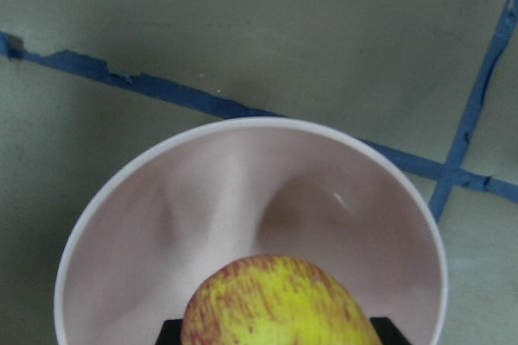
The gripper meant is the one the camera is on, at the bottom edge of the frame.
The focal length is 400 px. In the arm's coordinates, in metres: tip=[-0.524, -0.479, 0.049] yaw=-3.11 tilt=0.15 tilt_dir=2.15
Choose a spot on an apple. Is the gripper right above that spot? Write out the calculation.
Apple: pixel (273, 329)
Where the gripper would land: (259, 277)
Error right in the picture ≈ -0.004 m
Error up in the picture ≈ 0.019 m, after correcting for the viewing angle (in raw pixels, the point is below the landing spot)
Picture right, in the arm's axes = (cos(yaw), sin(yaw)) = (cos(-3.11), sin(-3.11)) = (-1.000, -0.032)
Picture up, in the arm's axes = (-sin(yaw), cos(yaw)) = (0.032, -1.000)
Move = error right * picture right + error up * picture up = -0.004 * (-1.000, -0.032) + 0.019 * (0.032, -1.000) = (0.005, -0.019) m
Target = tip + move = (-0.524, -0.479) + (0.005, -0.019) = (-0.519, -0.498) m
Length of the move = sqrt(0.005^2 + (-0.019)^2) = 0.01965 m
Lined up (within 0.02 m)? 0.01965 < 0.02, so yes
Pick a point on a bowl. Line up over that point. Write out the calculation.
Bowl: pixel (227, 191)
Where the gripper would land: (259, 277)
Error right in the picture ≈ -0.016 m
Error up in the picture ≈ 0.049 m
Picture right, in the arm's axes = (cos(yaw), sin(yaw)) = (cos(-3.11), sin(-3.11)) = (-1.000, -0.032)
Picture up, in the arm's axes = (-sin(yaw), cos(yaw)) = (0.032, -1.000)
Move = error right * picture right + error up * picture up = -0.016 * (-1.000, -0.032) + 0.049 * (0.032, -1.000) = (0.018, -0.048) m
Target = tip + move = (-0.524, -0.479) + (0.018, -0.048) = (-0.506, -0.527) m
Length of the move = sqrt(0.018^2 + (-0.048)^2) = 0.051 m
Lined up to begin with (within 0.02 m)? 0.051 >= 0.02, so no
